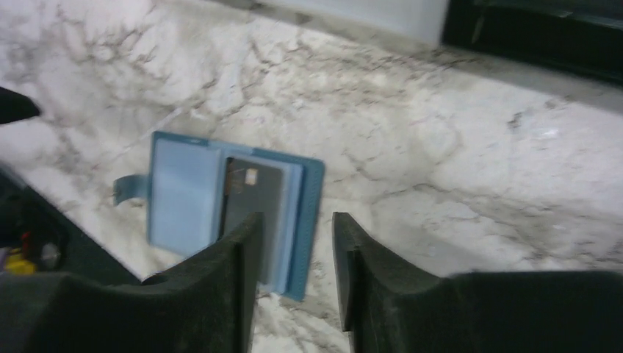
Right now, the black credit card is 9.0 cm from the gripper tips.
